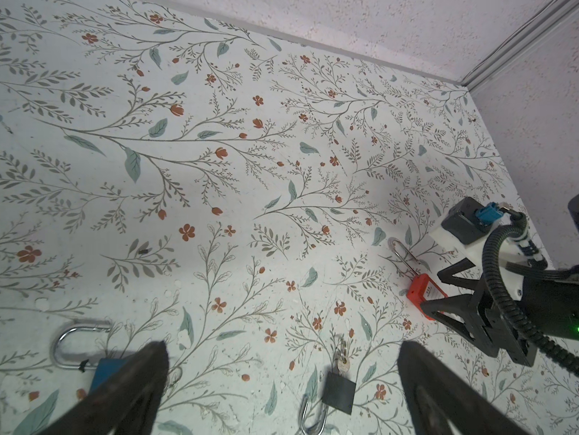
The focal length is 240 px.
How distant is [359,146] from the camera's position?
16.26 inches

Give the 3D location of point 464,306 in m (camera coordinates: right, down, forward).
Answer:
(0.183, 0.087, 0.260)

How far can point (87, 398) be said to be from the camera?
0.066m

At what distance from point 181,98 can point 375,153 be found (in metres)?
0.310

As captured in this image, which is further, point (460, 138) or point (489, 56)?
point (489, 56)

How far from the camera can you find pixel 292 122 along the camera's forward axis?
37.1cm

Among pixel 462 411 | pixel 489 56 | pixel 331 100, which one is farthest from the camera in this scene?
pixel 489 56

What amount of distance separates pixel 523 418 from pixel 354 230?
34.6cm

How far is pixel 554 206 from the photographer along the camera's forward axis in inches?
22.43

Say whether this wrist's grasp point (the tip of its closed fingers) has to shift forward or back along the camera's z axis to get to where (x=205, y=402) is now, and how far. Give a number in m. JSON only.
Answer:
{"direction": "forward", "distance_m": 0.124}

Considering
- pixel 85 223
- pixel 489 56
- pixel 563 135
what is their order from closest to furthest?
pixel 85 223 < pixel 563 135 < pixel 489 56

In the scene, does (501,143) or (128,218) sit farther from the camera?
(501,143)

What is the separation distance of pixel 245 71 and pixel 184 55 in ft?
0.284

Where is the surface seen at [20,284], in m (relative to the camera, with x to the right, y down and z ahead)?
(-0.223, 0.052, 0.195)

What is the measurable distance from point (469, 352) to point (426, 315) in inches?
3.47

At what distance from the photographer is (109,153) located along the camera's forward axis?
255 millimetres

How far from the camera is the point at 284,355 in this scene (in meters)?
0.258

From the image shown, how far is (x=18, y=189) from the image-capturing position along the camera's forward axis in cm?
21.4

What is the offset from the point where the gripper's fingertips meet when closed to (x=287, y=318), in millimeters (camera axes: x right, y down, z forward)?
(1, 55, 177)

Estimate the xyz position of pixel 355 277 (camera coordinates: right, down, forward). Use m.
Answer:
(0.086, 0.074, 0.324)

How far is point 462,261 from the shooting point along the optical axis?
12.33 inches

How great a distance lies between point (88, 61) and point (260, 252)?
29.2 cm

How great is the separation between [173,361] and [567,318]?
13.46 inches

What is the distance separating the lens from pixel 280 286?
0.280 meters

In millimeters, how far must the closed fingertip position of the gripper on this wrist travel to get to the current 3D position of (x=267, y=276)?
185

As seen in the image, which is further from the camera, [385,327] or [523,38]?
[523,38]

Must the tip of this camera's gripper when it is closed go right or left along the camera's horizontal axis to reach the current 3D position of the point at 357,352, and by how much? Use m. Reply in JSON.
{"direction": "right", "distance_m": 0.083}
